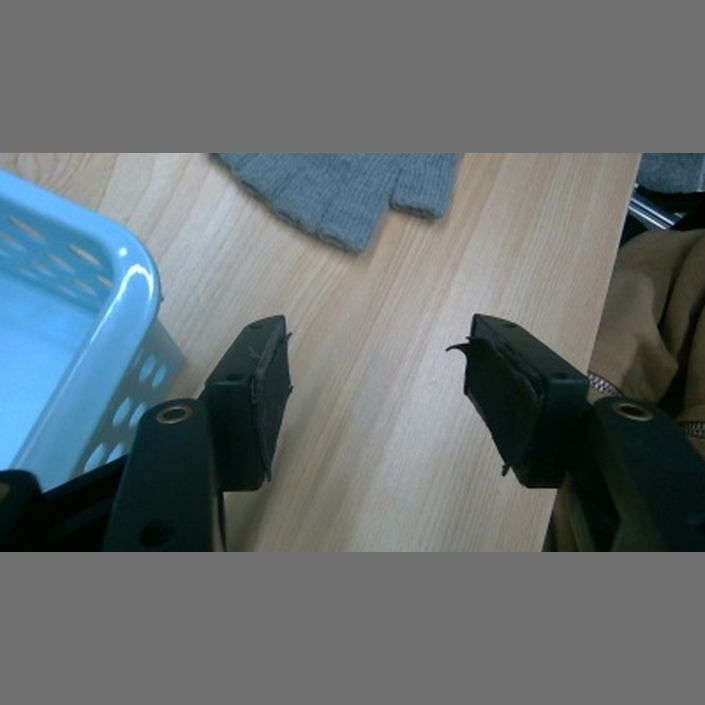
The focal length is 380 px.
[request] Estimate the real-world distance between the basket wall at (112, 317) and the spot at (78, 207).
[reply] Around 0.027 metres.
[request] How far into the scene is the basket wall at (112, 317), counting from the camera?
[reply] The basket wall at (112, 317) sits about 0.080 metres away.
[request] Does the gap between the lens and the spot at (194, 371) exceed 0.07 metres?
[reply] yes
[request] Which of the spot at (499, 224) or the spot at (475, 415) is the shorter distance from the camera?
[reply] The spot at (475, 415).
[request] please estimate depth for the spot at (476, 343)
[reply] Its depth is about 0.101 metres.
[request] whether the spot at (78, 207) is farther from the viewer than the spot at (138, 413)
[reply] no
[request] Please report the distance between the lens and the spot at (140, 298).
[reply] The depth is 0.082 metres.
